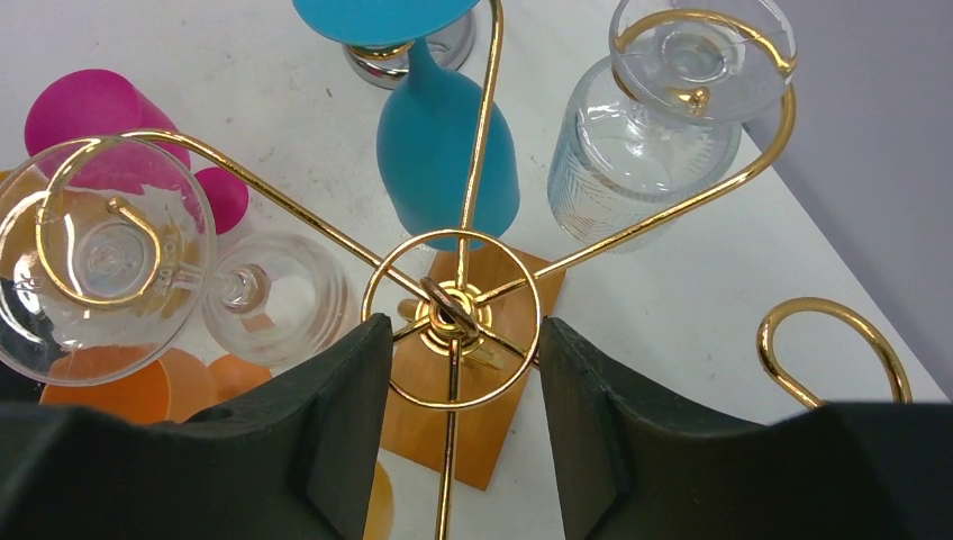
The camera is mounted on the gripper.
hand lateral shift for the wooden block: 4.9cm left
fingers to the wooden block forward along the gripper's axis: 9.5cm
